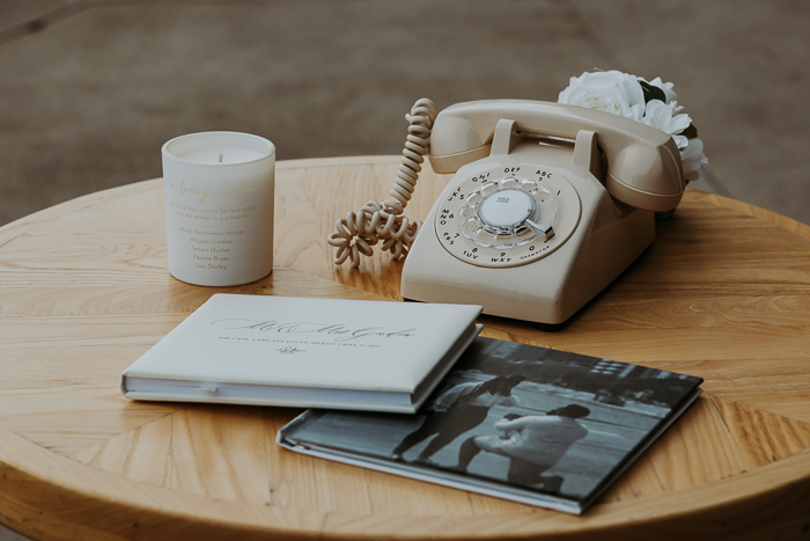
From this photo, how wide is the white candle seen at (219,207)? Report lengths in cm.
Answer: 8.2 cm
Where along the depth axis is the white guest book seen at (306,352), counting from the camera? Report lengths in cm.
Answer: 84.1 cm
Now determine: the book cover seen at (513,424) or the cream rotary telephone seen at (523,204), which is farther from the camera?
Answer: the cream rotary telephone
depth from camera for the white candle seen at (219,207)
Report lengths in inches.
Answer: 38.1 in
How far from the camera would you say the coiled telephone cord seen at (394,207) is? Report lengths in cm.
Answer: 108.6 cm
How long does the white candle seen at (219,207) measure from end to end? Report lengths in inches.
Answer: 4.6 in
